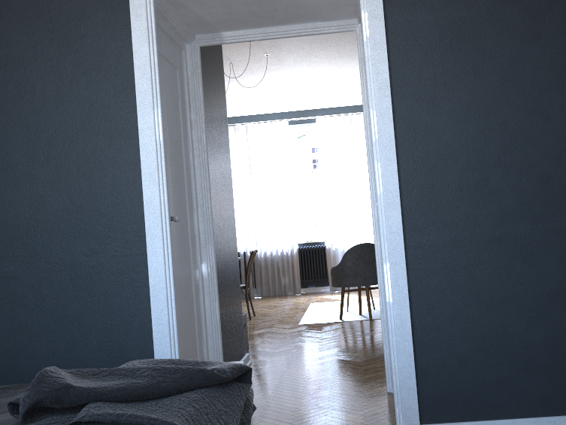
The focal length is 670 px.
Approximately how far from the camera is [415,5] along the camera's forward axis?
9.91ft

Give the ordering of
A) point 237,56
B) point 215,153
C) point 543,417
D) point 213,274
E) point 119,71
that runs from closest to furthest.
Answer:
point 543,417, point 119,71, point 213,274, point 215,153, point 237,56

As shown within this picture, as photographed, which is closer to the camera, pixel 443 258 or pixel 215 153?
pixel 443 258

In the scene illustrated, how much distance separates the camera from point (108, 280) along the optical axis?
3.15 meters

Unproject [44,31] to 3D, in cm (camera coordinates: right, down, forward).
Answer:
(-113, -86, 321)

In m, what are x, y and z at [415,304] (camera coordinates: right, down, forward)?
(0.60, 0.41, 2.99)

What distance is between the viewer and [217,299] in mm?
4052

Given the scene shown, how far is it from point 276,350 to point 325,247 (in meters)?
4.94

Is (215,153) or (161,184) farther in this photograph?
(215,153)

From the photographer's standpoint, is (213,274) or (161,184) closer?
(161,184)

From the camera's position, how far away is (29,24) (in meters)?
3.22

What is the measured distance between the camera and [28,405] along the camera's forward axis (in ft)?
4.66

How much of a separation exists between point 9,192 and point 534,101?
2474 millimetres

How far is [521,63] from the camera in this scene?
9.72 feet

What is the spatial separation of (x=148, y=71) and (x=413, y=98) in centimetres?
123

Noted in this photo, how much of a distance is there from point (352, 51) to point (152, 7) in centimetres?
477

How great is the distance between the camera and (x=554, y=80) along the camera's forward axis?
2.95 metres

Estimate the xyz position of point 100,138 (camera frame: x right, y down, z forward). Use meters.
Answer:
(-0.86, -0.35, 3.17)

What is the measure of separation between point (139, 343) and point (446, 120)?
5.71 feet

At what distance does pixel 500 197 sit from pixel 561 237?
12.6 inches

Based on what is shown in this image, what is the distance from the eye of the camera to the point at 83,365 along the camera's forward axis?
10.3 feet

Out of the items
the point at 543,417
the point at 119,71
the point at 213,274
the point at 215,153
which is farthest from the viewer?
the point at 215,153

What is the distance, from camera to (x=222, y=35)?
4055 mm
